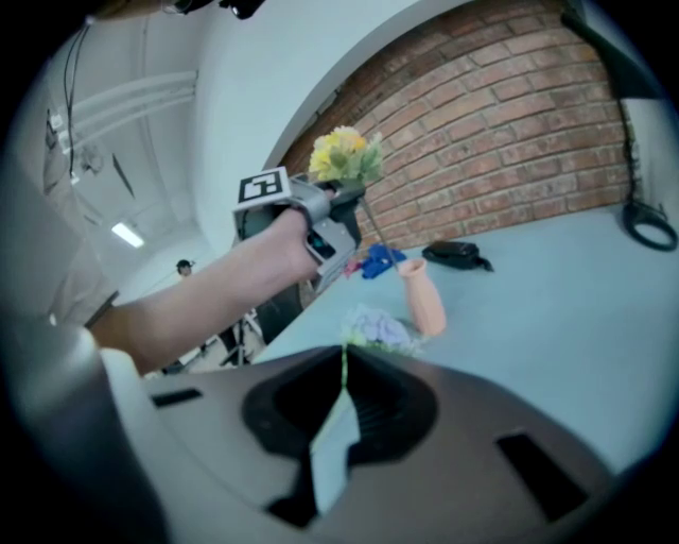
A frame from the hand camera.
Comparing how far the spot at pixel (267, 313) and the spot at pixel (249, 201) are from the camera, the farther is the spot at pixel (267, 313).
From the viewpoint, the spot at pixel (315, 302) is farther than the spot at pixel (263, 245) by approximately 49.1 centimeters.
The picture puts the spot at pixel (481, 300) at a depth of 24.3 centimeters.
